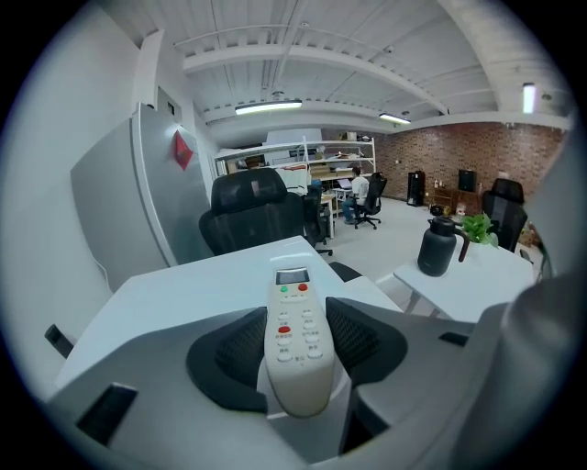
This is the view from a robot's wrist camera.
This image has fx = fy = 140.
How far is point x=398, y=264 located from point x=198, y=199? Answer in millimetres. 2167mm
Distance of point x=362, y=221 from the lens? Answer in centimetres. 283.2cm
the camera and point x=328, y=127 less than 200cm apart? nope
